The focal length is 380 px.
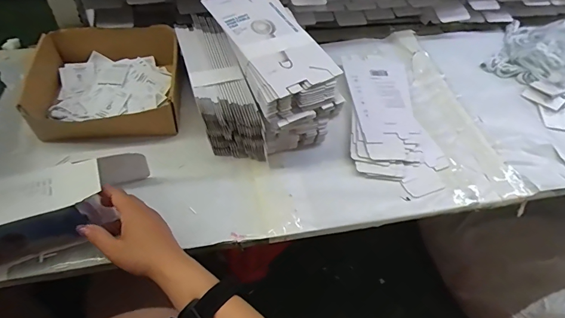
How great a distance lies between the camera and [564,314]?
830 millimetres

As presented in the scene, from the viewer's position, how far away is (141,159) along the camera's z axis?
502 mm

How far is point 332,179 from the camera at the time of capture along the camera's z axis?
576 millimetres

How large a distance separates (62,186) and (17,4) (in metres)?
0.586

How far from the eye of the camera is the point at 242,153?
0.578m

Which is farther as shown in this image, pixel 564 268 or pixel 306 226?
pixel 564 268

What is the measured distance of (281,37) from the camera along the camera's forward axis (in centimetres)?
52.9

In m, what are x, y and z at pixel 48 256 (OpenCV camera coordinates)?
(-0.290, 0.120, 0.470)

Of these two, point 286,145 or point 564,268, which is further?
point 564,268

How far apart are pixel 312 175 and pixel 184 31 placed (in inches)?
12.01

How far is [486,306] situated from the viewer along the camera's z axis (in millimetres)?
1064

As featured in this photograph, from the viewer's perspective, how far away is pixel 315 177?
0.575 m

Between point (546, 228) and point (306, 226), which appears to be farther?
point (546, 228)

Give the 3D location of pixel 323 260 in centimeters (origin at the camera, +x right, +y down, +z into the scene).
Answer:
(12.7, 31.7, 117.8)

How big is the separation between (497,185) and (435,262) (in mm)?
640

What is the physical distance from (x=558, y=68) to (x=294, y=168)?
54.7 centimetres

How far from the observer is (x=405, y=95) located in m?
0.677

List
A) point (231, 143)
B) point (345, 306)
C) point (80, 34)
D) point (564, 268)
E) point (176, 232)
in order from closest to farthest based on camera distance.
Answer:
point (176, 232) < point (231, 143) < point (80, 34) < point (564, 268) < point (345, 306)

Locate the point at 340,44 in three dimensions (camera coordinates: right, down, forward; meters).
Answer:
(0.114, -0.224, 0.742)

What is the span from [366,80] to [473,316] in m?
0.841

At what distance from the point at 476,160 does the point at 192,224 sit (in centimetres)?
46.2

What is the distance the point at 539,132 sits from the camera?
66.0cm

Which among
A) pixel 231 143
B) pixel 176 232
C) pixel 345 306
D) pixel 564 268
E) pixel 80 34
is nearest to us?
pixel 176 232
